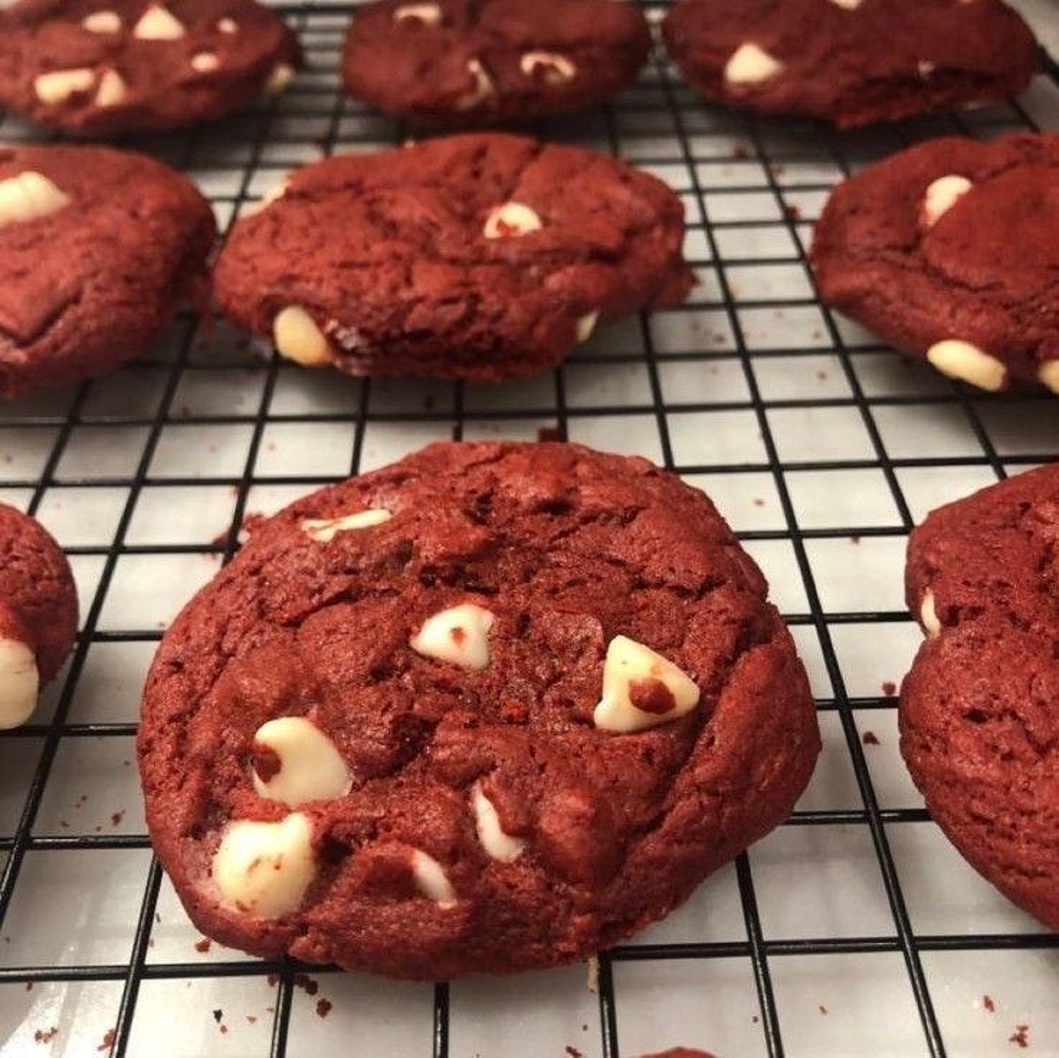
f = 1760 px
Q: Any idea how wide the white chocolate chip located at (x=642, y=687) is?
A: 1.0 cm or so.
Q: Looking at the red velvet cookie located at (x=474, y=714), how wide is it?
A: It measures about 7.3 cm.
